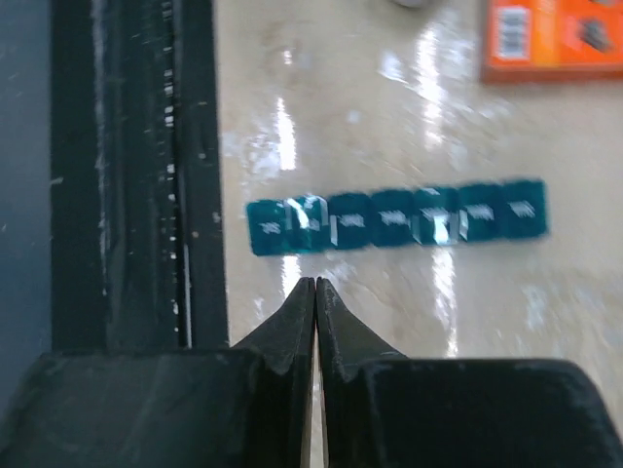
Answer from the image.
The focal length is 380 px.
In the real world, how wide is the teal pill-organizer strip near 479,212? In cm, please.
3.9
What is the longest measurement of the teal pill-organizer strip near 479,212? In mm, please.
200
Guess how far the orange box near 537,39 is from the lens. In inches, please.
10.0
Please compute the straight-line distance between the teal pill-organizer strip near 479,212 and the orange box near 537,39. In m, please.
0.122
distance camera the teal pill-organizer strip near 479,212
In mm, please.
254
